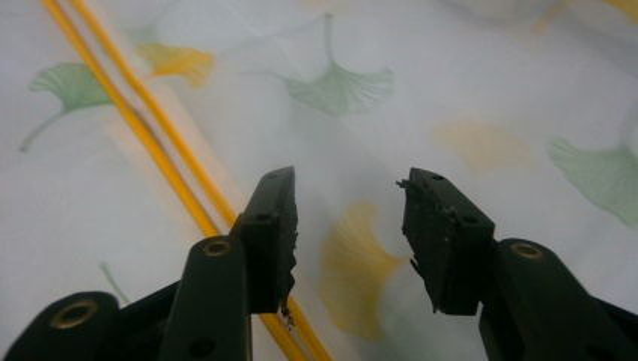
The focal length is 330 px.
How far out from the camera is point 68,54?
0.184m

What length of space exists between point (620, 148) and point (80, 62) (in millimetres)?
295

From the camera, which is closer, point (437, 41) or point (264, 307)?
point (264, 307)

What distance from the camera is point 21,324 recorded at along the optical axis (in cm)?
12.8

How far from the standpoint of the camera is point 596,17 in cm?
21.3

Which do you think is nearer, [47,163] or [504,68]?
[47,163]

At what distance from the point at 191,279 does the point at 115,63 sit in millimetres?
172

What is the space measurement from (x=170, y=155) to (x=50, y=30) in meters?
0.118

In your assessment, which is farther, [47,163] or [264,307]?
[47,163]

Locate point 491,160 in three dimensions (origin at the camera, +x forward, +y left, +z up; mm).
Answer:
(162, -86, 10)

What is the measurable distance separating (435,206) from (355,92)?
0.363 ft

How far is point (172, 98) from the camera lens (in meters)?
0.173

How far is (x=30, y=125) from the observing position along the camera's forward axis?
16.4cm

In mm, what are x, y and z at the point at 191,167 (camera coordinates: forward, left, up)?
(157, 61, 6)

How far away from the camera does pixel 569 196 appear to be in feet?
0.509

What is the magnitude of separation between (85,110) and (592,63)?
0.288 metres

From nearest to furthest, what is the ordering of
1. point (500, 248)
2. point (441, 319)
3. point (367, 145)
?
point (500, 248), point (441, 319), point (367, 145)

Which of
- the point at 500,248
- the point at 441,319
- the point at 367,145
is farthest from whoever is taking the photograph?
the point at 367,145

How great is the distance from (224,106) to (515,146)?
5.98 inches

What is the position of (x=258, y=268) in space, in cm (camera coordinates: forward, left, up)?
(7.6, 1.4, -2.1)

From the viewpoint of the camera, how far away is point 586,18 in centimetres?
21.1

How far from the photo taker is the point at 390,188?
0.510 ft

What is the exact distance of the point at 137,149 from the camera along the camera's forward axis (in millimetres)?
160
